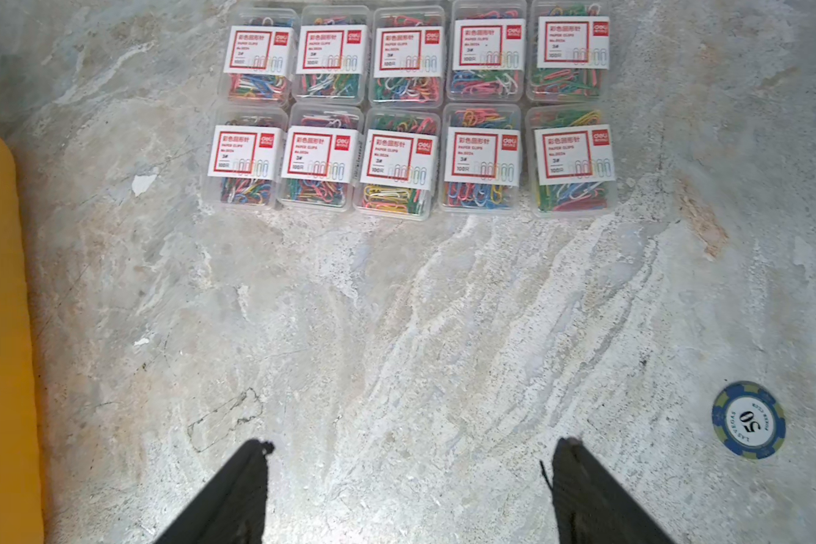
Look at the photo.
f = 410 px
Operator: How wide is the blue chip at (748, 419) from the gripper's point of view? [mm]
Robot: 40 millimeters, roughly.
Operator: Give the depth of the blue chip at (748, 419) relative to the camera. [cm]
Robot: Somewhere near 25.2 centimeters.
